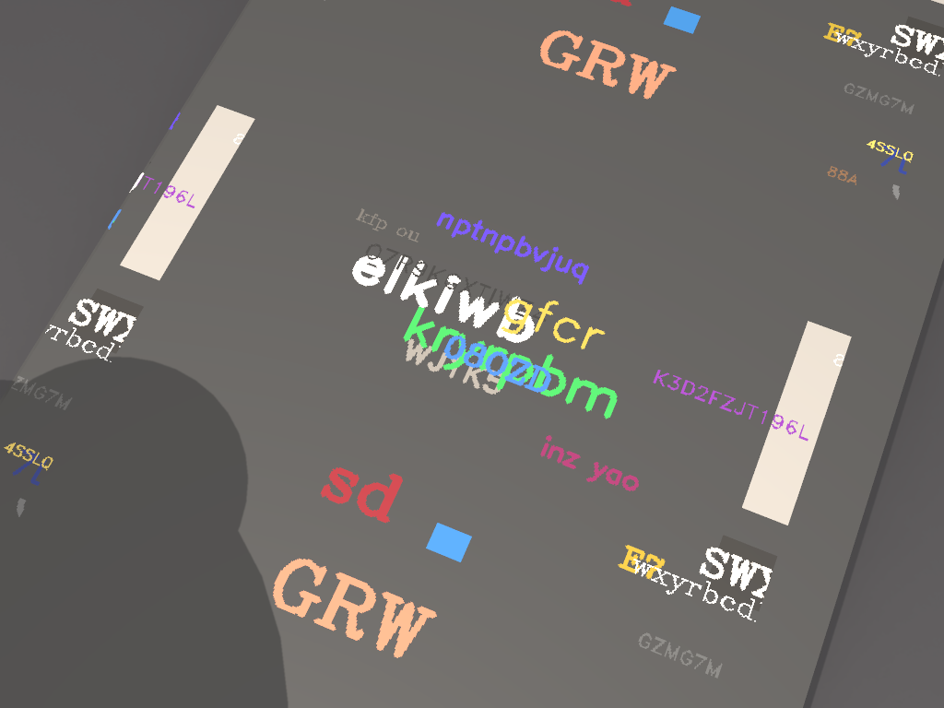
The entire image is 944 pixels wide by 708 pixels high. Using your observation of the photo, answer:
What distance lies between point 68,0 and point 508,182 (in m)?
0.11

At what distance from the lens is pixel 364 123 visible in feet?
0.89

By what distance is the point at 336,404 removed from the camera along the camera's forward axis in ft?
0.80

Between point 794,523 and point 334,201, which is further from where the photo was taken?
point 334,201

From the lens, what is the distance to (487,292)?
0.835 feet

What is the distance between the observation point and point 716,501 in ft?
0.78

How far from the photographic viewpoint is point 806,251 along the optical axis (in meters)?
0.26

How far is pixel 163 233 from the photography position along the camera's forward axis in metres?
0.26

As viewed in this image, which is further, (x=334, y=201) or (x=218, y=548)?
(x=334, y=201)

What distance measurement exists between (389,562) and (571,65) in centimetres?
10.6

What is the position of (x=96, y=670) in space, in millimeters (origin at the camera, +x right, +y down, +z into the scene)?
(-60, 50, 224)

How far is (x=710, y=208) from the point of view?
0.26 meters

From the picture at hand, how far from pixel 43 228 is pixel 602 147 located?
0.357 ft

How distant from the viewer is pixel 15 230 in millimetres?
273

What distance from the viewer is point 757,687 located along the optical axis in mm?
224

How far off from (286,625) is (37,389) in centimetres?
6.2

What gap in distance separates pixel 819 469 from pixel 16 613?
13.5cm

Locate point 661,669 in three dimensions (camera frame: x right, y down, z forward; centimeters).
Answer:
(3.0, 5.0, 22.5)

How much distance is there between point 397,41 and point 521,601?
0.379ft

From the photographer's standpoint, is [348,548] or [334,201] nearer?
[348,548]

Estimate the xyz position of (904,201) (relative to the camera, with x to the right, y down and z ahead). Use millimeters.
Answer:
(81, -29, 264)
